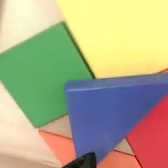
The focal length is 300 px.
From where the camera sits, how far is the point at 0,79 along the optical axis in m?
0.140

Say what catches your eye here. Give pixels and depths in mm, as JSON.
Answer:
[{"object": "green square", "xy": [36, 78], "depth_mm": 138}, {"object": "dark blue triangle", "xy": [107, 108], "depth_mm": 133}, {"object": "large yellow triangle", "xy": [134, 19], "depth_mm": 126}]

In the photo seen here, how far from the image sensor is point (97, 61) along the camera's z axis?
0.440 ft

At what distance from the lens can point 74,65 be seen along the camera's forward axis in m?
0.134

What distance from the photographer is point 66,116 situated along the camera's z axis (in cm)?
14.7

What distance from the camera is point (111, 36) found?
12.9cm

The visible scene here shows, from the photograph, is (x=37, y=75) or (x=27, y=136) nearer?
(x=37, y=75)

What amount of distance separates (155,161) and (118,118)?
0.121 feet

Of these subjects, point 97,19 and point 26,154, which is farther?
point 26,154

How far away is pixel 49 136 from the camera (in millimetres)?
152

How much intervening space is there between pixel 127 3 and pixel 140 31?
0.012 m

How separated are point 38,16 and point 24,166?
3.07 inches

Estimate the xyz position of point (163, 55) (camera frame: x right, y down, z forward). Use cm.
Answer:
(3.4, -1.2, 13.1)

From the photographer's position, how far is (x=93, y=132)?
0.140 m

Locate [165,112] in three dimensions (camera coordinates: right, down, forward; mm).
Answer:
(38, 13, 141)

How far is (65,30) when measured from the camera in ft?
0.423
